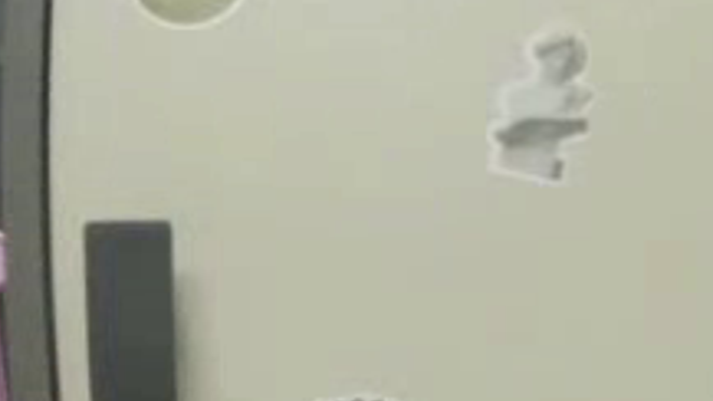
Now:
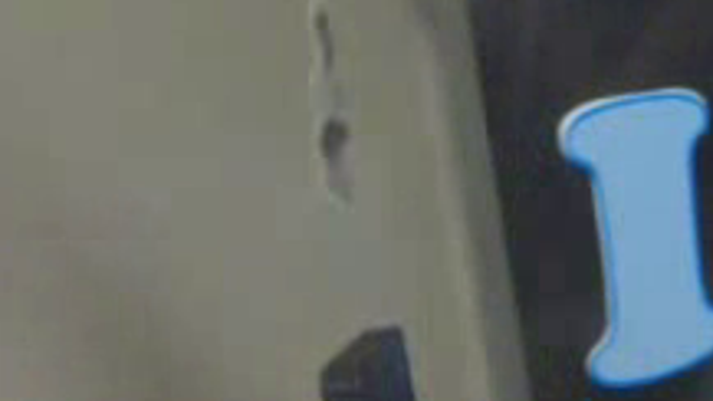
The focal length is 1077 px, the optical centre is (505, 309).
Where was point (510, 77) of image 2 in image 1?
out of view
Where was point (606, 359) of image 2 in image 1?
out of view
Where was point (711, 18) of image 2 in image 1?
out of view
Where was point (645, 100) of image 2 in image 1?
out of view
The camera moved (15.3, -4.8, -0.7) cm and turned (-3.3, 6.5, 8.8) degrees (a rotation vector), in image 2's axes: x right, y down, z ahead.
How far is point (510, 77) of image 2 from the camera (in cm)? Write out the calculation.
In image 1: out of view, so can't triangulate
Estimated depth ≈ 94.5 cm
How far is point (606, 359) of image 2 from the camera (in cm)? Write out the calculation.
In image 1: out of view, so can't triangulate
Estimated depth ≈ 100.9 cm
